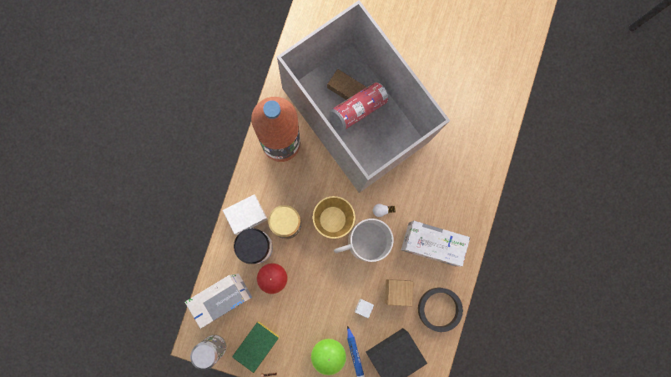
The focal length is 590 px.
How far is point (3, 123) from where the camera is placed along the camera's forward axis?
2.251 meters

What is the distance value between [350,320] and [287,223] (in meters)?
0.278

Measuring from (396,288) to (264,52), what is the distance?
134.4cm

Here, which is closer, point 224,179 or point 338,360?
point 338,360

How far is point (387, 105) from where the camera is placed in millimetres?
1382

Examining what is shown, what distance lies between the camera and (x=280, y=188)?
135.2cm

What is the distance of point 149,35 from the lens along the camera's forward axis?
231.3cm

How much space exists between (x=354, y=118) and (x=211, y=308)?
0.491 meters

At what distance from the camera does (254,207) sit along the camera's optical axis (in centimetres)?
129.6

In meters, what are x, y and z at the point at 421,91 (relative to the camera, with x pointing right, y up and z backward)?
(0.170, 0.193, -1.182)

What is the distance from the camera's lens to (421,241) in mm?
1279

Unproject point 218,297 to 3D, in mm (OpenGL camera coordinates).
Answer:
(-230, -213, -1164)

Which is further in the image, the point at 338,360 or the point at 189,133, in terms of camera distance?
the point at 189,133

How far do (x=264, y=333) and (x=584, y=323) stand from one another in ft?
4.831

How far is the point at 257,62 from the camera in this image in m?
2.317

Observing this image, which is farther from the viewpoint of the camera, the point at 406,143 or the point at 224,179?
the point at 224,179

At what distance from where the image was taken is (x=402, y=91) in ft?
4.215

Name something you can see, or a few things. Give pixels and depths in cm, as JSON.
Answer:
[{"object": "can", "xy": [359, 106], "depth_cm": 127.7}, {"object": "cube", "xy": [364, 308], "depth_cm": 129.6}, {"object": "block", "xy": [399, 293], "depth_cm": 128.0}]
